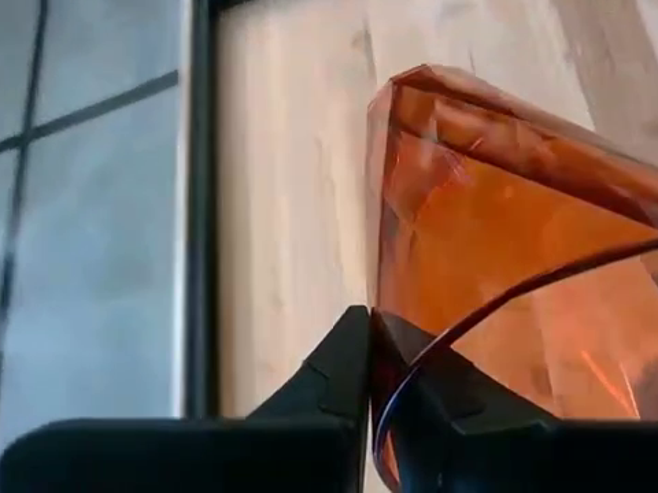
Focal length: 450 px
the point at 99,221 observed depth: 162.4 centimetres.
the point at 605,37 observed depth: 28.1 centimetres.
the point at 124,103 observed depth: 174.8 centimetres.
